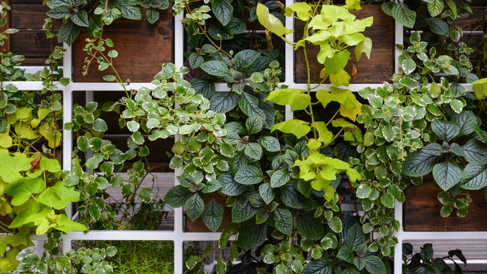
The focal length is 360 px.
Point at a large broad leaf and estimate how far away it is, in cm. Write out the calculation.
Location: (290, 98)
Endpoints: (267, 95), (310, 101)
Span in pixels = √((310 - 267)² + (101 - 95)²) = 43 px
Physical span ≈ 9.0 cm
Depth = focal length · physical span / span in pixels = 360 · 9.0 / 43 = 75.3 cm
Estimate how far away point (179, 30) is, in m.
0.823
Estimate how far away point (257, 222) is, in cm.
76.4
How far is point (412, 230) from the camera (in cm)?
84.2
